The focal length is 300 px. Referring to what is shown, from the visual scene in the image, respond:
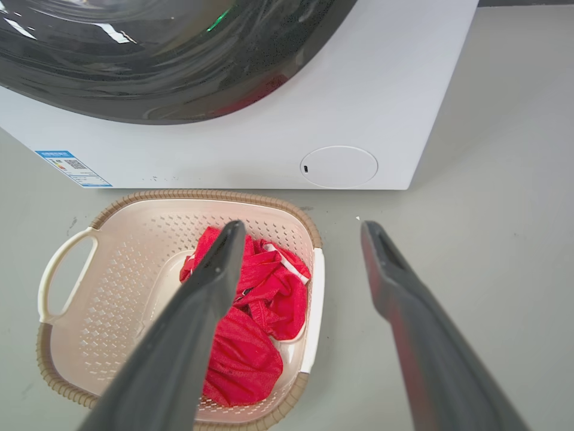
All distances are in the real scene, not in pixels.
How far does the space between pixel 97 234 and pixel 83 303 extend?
0.288ft

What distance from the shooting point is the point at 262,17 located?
0.220 metres

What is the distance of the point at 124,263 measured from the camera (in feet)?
1.433

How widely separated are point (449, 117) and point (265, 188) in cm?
39.2

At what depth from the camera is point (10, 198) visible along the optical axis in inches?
26.71

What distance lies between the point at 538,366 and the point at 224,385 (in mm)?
399

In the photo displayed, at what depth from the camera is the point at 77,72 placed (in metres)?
0.296

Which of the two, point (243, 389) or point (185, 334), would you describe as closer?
point (185, 334)

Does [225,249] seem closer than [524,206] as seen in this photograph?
Yes

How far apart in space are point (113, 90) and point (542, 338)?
60.4 centimetres

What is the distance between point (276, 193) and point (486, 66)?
0.543 meters

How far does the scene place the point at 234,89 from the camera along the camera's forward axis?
279mm

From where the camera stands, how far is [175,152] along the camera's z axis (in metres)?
0.457

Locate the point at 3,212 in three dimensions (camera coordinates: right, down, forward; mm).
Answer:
(-642, -7, 661)

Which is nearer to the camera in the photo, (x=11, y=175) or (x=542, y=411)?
(x=542, y=411)

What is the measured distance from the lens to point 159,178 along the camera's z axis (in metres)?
0.538

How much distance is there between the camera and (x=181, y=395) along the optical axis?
6.6 cm

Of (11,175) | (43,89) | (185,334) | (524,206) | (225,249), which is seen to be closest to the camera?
(185,334)

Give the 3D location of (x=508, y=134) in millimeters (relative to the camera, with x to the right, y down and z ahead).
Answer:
(413, -152, 527)

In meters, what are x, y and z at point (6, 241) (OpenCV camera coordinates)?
(-0.591, 0.055, 0.618)

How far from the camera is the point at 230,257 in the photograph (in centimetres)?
9.7

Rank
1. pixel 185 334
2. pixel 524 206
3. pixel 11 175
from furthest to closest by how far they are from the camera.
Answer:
pixel 11 175, pixel 524 206, pixel 185 334

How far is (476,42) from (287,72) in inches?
25.87
